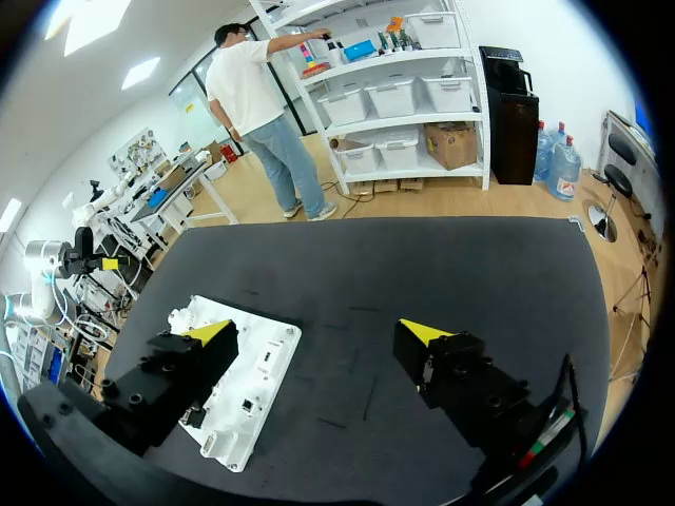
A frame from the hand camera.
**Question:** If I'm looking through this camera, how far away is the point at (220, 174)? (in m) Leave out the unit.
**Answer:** 3.296

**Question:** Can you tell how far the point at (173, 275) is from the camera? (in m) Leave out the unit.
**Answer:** 0.562

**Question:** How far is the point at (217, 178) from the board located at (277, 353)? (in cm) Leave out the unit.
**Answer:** 388.8

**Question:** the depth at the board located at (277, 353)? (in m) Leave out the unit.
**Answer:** 0.263

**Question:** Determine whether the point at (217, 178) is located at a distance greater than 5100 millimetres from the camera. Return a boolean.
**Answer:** False

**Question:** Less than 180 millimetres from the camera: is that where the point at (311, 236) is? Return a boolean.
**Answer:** False

